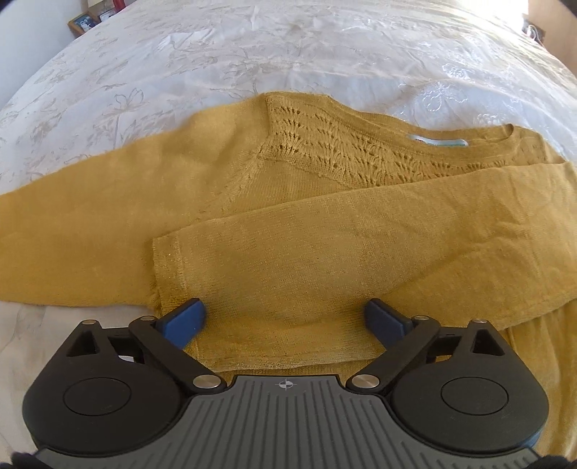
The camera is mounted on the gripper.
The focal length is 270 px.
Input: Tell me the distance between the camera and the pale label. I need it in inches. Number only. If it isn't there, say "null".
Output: 7.1
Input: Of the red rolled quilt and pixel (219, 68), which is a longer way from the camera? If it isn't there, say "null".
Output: null
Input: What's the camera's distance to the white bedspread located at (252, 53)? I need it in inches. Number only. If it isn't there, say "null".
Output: 9.9
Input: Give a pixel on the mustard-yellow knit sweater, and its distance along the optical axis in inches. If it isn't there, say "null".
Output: (289, 202), 6.1 inches
